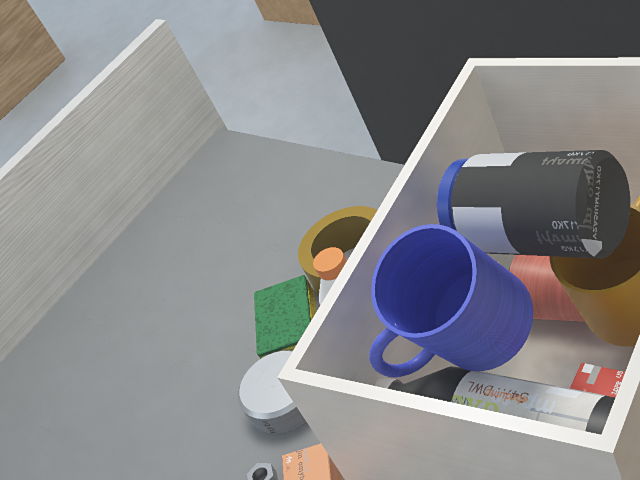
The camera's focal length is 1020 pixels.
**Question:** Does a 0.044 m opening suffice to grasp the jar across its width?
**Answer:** No.

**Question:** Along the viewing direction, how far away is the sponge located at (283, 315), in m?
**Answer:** Approx. 1.103 m.

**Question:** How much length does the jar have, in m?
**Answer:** Approx. 0.153 m.

